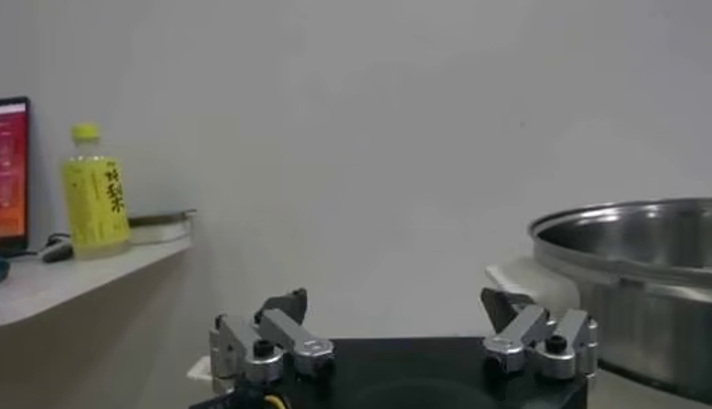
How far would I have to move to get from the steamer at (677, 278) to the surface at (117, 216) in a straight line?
0.58 m
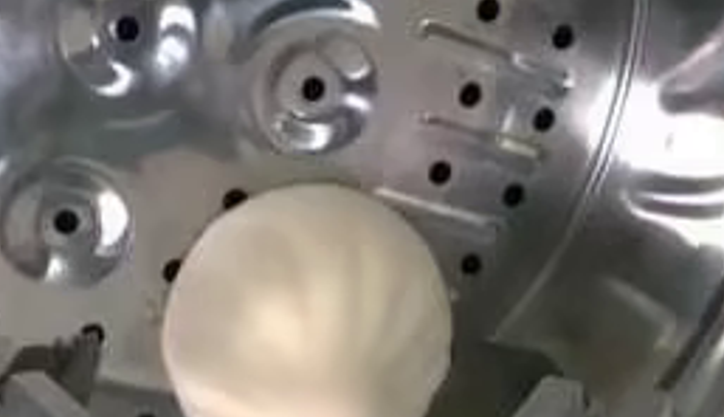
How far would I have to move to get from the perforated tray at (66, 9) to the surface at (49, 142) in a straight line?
0.03 m
